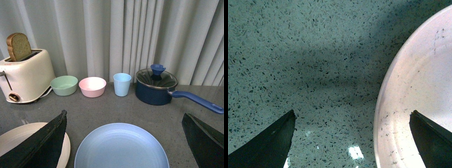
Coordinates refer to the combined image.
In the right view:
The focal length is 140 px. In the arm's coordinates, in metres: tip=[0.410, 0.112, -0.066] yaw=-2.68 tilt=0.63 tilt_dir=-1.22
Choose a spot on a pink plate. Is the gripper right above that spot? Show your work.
Pink plate: at (416, 87)
Going straight down, the gripper lands at: (346, 112)
Gap right in the image ≈ 0.068 m
Gap up in the image ≈ 0.025 m
Image right, in the arm's axes = (cos(yaw), sin(yaw)) = (cos(-2.68), sin(-2.68)) = (-0.895, -0.445)
Image up, in the arm's axes = (-sin(yaw), cos(yaw)) = (0.445, -0.895)
Move = gap right * image right + gap up * image up = 0.068 * (-0.895, -0.445) + 0.025 * (0.445, -0.895) = (-0.050, -0.053) m
Goal = tip + move = (0.410, 0.112) + (-0.050, -0.053) = (0.360, 0.059) m
Distance to move = sqrt((-0.050)^2 + (-0.053)^2) = 0.073 m
Lined up (within 0.02 m)? 0.073 >= 0.02, so no
